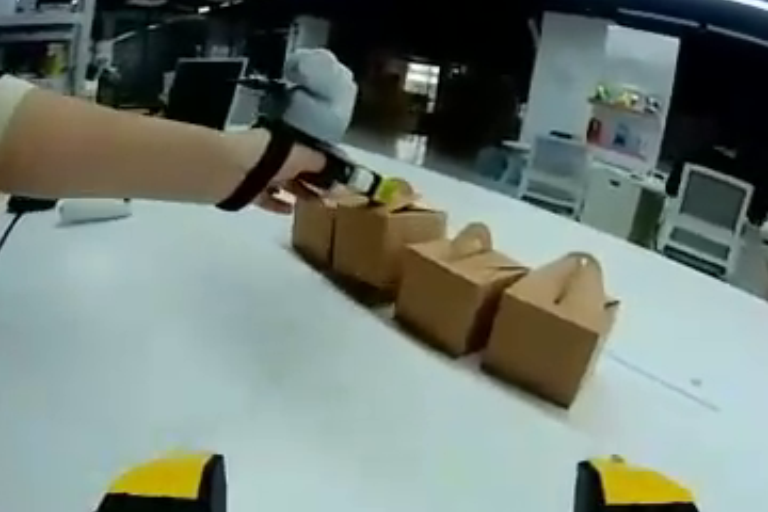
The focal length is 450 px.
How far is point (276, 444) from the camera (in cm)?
28.7
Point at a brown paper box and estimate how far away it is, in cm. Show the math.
Pixel: (372, 240)
Opposite edges: (341, 278), (415, 198)
Span in pixels = √((415 - 341)² + (278 - 198)²) = 109 px
Physical span ≈ 13.3 cm
Depth = focal length · physical span / span in pixels = 450 · 13.3 / 109 = 54.9 cm
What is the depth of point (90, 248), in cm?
50.4
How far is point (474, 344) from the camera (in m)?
0.438
